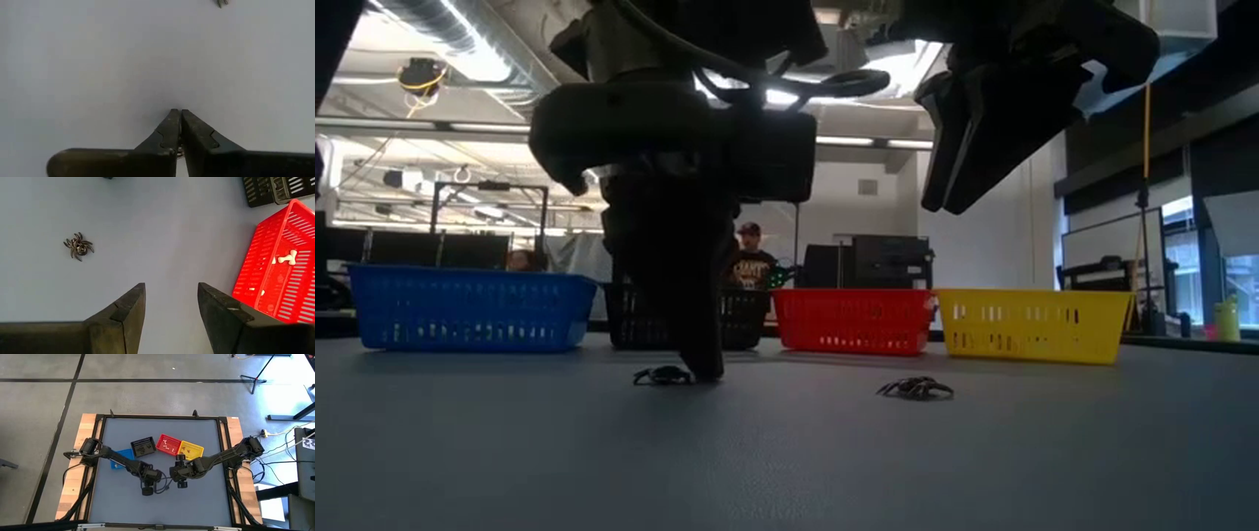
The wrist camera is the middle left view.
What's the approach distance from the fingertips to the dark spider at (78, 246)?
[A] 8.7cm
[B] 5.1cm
A

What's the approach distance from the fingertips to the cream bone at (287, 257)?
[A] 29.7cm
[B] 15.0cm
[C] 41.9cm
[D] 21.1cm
B

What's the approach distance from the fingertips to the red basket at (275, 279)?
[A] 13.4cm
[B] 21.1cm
A

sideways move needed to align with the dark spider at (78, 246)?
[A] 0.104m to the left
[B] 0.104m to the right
A

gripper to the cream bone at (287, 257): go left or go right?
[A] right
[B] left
A

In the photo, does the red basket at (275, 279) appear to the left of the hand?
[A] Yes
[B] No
B

